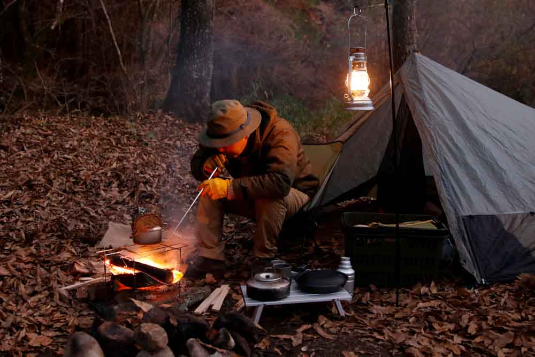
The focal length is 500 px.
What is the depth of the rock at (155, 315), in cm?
261.5
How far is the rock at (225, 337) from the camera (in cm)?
255.9
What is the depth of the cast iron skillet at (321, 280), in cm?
306.2
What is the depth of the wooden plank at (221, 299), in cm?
325.8
